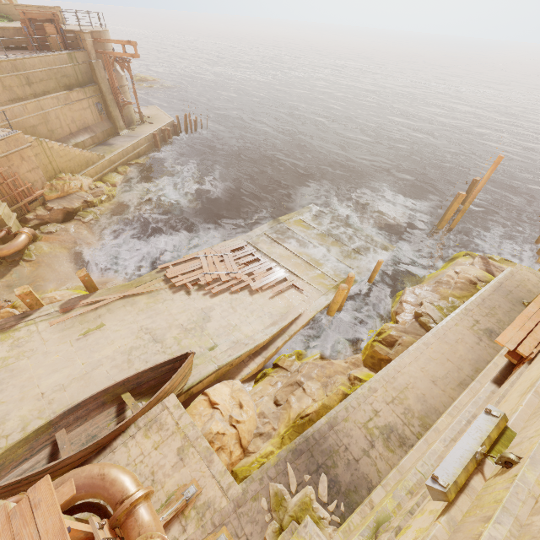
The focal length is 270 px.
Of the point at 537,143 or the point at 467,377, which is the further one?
the point at 537,143

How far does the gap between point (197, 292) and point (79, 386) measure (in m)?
5.39

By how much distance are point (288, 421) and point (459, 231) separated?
807 inches

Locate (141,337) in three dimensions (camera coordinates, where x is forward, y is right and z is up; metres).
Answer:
(9.77, -4.66, -2.43)

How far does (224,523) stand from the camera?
535 cm

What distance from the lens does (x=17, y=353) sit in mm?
8438

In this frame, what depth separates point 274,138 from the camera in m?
33.8

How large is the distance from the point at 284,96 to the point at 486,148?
115ft

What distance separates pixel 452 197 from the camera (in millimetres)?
25125

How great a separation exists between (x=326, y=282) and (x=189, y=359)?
27.6 feet

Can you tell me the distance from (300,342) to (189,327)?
507 centimetres

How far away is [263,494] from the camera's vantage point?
572cm

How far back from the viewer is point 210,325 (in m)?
10.8

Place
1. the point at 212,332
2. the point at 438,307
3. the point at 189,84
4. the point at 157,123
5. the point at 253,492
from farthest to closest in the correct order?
the point at 189,84
the point at 157,123
the point at 438,307
the point at 212,332
the point at 253,492

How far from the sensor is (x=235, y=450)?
23.1 ft

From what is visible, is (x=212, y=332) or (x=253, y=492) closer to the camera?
(x=253, y=492)

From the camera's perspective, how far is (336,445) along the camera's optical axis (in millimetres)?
6453

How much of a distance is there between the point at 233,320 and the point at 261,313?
1.35m

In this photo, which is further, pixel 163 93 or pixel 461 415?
pixel 163 93

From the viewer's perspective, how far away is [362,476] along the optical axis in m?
6.05

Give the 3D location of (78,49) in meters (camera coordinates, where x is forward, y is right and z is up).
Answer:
(20.14, -14.32, 16.46)

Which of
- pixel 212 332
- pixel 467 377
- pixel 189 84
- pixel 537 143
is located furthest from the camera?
pixel 189 84

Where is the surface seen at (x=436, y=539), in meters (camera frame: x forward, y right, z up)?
(2.92, 1.80, -2.92)
